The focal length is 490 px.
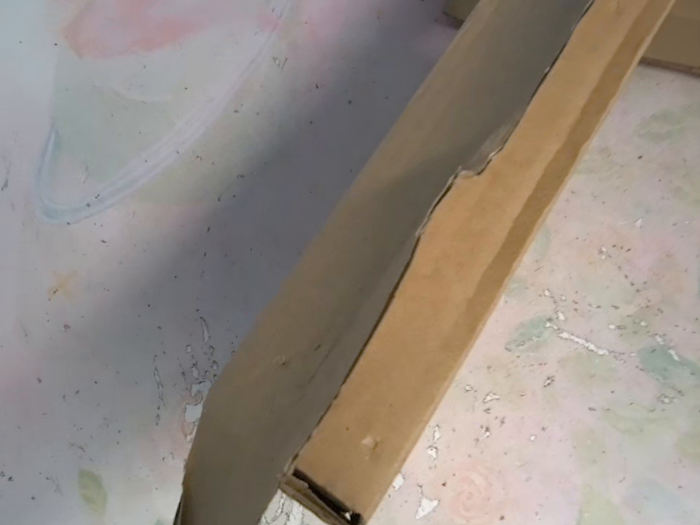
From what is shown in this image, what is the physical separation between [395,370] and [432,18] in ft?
1.079

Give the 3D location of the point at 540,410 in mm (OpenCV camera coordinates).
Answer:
(120, 90, 313)

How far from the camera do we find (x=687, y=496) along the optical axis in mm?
300

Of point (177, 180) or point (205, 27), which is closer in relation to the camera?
point (177, 180)

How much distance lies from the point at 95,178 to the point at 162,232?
6.6 centimetres

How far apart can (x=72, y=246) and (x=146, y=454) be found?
14.8 centimetres

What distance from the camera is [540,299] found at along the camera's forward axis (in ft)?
1.103

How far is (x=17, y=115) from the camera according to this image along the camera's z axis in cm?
37.0

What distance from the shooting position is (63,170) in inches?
14.04

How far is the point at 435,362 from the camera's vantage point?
0.148m

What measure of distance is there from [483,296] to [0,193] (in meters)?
0.358

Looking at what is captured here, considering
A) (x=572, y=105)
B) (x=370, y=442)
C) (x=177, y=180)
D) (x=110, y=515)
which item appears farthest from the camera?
(x=177, y=180)

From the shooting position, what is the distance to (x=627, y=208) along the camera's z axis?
0.360m

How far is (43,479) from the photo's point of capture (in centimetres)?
28.5

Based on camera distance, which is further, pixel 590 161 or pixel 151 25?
pixel 151 25

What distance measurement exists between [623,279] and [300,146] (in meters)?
0.235

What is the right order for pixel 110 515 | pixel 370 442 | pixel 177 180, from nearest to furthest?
1. pixel 370 442
2. pixel 110 515
3. pixel 177 180

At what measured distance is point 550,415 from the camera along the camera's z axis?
312 millimetres

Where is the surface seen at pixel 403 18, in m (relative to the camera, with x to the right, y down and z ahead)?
(0.037, -0.164, 0.404)

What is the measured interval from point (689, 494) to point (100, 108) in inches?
18.41

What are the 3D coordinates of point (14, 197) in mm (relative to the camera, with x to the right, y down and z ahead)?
(-246, -43, 348)

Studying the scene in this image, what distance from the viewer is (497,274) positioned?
165mm

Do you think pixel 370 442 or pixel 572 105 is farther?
pixel 572 105
